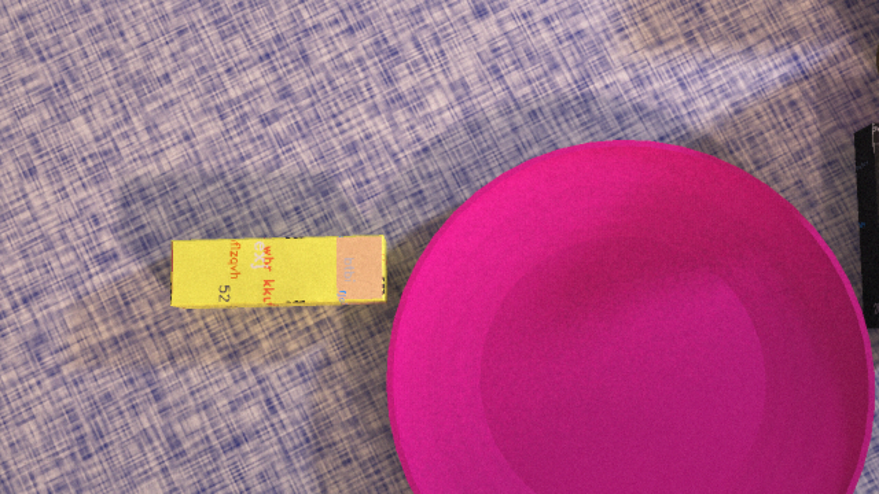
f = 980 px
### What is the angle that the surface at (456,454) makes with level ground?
~21°

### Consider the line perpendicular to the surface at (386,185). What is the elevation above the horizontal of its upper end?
~90°

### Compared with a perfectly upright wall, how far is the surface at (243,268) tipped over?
~90°

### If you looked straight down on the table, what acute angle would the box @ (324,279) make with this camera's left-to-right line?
~1°

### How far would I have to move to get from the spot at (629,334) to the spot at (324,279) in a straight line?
~15.2 cm

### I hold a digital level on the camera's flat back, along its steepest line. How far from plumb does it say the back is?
~83°

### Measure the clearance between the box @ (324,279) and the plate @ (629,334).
~0.7 cm

